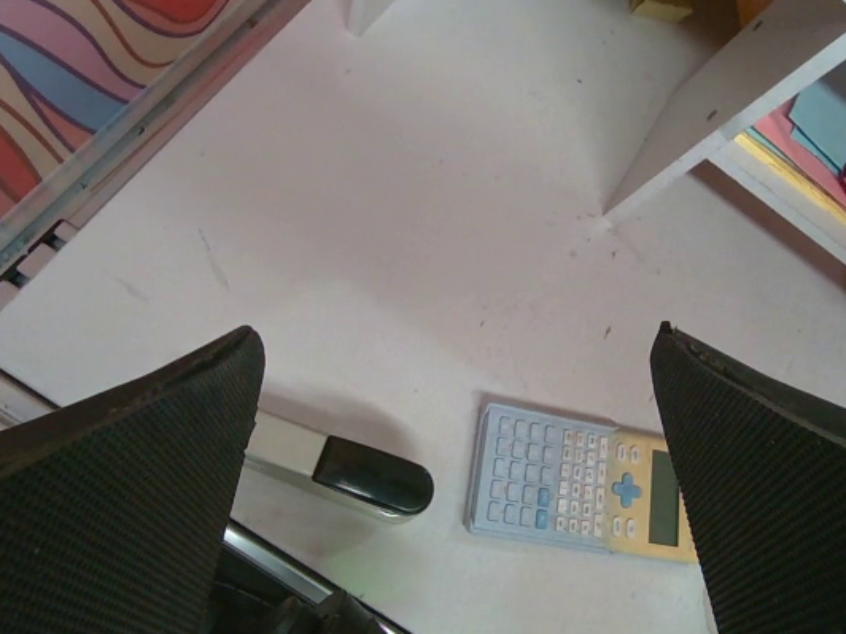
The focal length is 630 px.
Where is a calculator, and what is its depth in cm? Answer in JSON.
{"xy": [563, 480], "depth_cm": 40.0}
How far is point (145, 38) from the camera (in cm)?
43.2
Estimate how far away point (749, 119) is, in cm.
35.7
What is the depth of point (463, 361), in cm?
42.4
